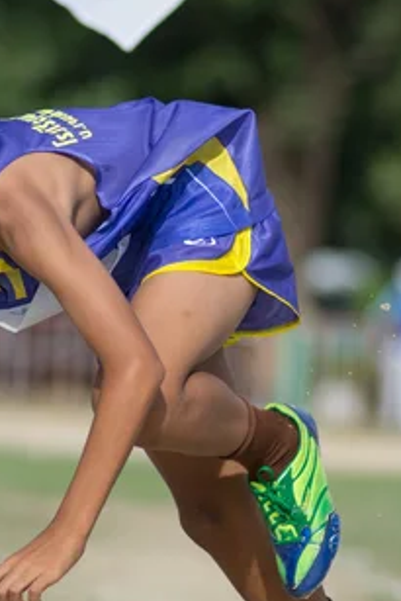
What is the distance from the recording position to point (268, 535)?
34.2 ft

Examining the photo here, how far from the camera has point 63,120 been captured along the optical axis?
32.0ft

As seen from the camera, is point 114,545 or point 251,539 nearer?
point 251,539

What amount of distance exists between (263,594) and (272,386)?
38346 mm

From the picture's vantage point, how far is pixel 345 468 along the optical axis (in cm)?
3538

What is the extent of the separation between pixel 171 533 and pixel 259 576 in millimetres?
13251

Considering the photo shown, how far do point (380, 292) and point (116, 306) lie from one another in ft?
152

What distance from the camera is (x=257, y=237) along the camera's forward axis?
397 inches

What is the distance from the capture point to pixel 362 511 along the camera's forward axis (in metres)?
27.0

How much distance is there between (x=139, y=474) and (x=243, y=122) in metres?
22.1

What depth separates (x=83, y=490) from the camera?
8.51 meters

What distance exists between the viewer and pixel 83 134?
9.55 metres

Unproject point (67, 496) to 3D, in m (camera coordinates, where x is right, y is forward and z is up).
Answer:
(-0.28, 8.47, -0.41)

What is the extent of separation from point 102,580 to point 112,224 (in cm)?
951

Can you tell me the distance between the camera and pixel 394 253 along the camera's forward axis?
75800mm

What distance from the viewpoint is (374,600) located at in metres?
17.4

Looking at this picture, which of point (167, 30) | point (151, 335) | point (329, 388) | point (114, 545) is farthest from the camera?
point (167, 30)

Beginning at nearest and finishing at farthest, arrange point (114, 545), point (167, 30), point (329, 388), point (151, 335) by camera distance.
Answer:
point (151, 335), point (114, 545), point (329, 388), point (167, 30)

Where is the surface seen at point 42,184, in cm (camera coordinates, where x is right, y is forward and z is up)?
(-35, 896, 25)

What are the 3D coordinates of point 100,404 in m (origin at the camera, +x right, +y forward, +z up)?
(-0.21, 8.62, -0.22)

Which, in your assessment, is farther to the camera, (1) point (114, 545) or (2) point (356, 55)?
(2) point (356, 55)

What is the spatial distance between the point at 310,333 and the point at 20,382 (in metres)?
5.71
